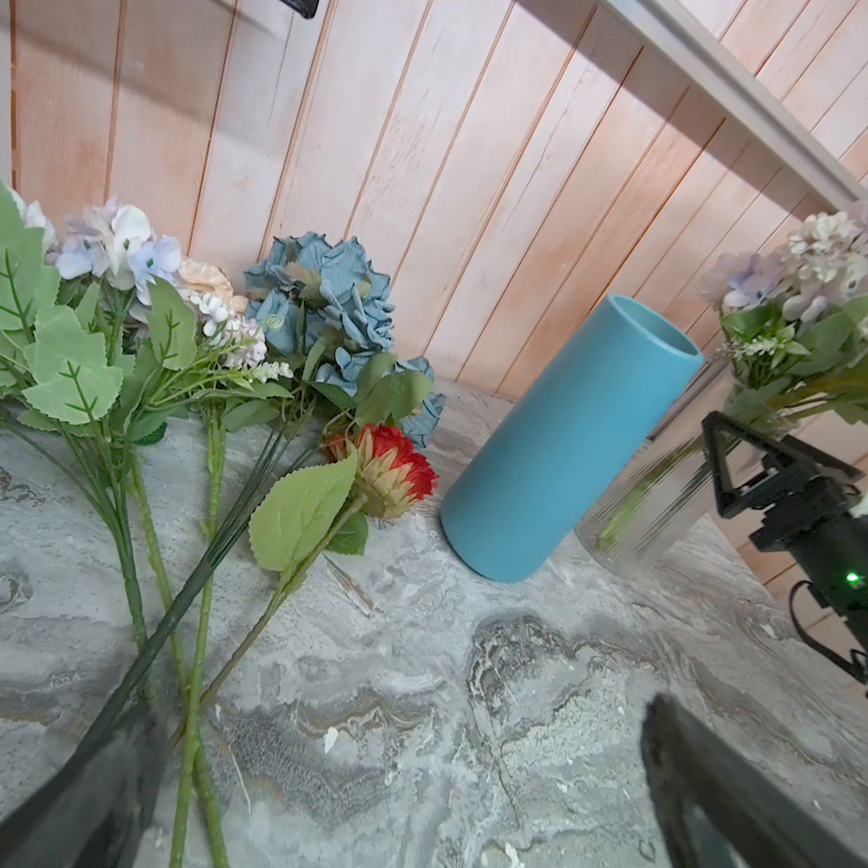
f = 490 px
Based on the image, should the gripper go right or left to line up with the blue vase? Right.
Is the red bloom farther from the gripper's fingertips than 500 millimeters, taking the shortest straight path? No.
